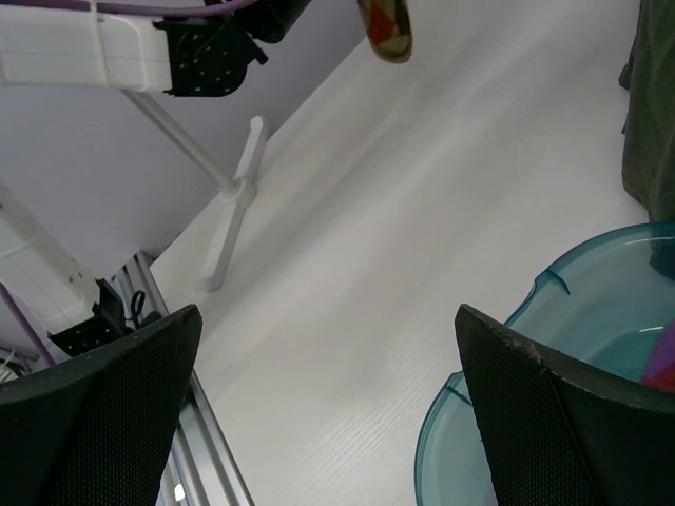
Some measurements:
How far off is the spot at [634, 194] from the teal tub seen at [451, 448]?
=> 250 mm.
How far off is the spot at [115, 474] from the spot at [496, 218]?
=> 392 mm.
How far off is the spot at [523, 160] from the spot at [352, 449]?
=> 333 mm.
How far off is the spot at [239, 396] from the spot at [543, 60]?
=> 534 mm.
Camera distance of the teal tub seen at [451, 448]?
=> 261 mm.
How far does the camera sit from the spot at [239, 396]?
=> 466 mm.
